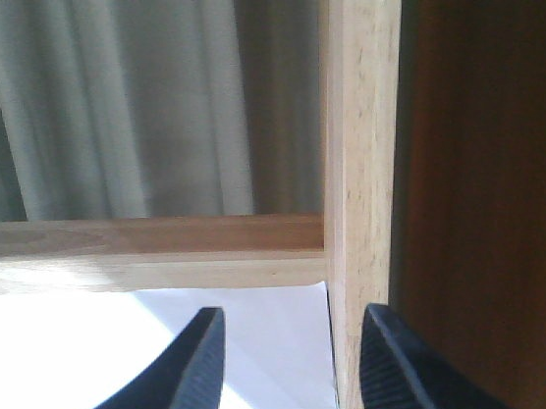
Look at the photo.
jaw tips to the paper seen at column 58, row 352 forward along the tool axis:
15.7 centimeters
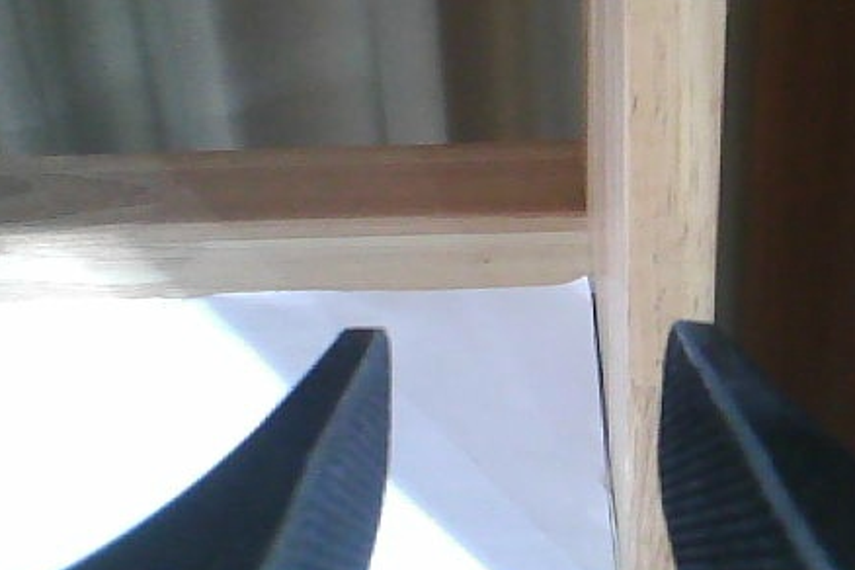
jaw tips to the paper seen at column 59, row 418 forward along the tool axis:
15.8 centimeters
